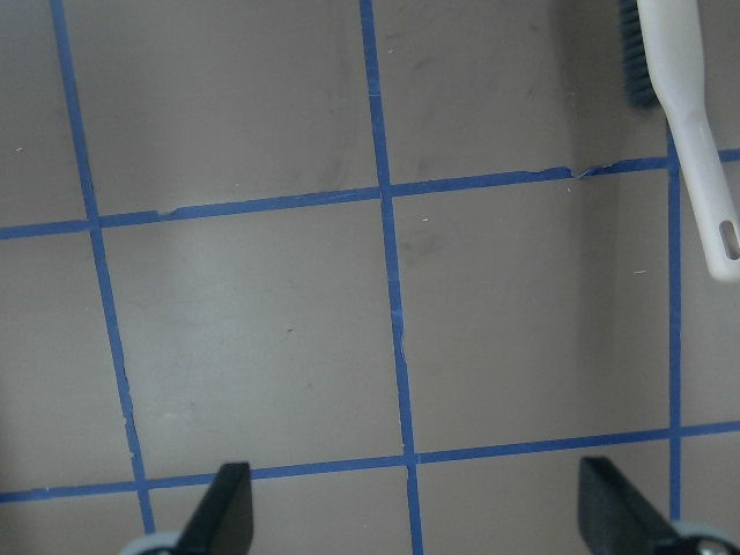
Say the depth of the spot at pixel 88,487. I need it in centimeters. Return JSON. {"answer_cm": 48.6}
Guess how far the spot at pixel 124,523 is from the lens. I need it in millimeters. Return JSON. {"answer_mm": 492}
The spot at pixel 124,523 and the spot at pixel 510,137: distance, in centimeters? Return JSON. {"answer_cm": 48.7}
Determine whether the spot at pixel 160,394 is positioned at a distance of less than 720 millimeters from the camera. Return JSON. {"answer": true}
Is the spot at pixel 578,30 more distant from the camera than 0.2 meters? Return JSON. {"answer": true}
